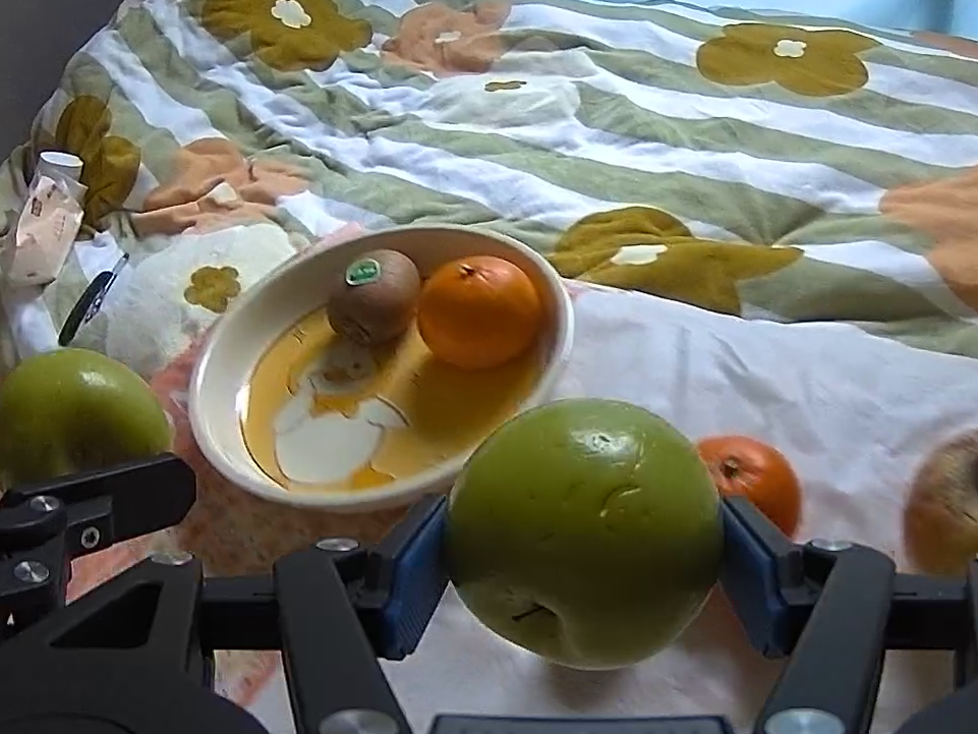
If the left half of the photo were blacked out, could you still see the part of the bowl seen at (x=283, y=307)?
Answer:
no
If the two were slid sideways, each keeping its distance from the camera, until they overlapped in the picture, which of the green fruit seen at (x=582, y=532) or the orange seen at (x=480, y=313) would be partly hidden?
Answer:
the orange
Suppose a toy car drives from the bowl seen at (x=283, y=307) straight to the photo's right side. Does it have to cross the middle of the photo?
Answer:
yes
